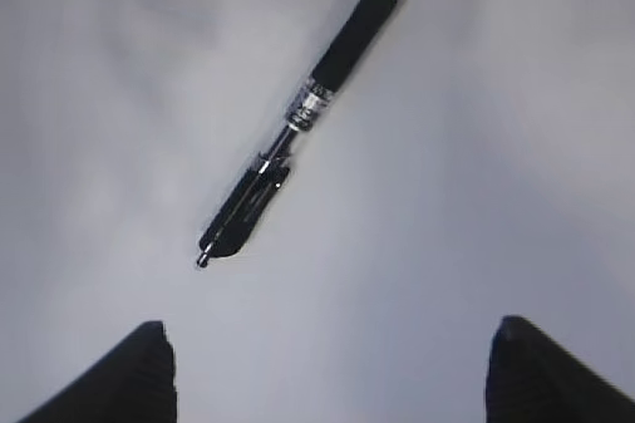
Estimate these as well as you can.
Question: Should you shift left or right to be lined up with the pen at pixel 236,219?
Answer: left

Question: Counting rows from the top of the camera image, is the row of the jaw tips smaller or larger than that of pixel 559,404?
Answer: smaller

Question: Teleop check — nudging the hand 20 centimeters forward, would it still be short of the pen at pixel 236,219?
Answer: no

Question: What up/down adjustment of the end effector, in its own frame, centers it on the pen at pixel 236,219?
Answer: down 3.1 centimeters

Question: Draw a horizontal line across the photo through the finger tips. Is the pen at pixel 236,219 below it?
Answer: no

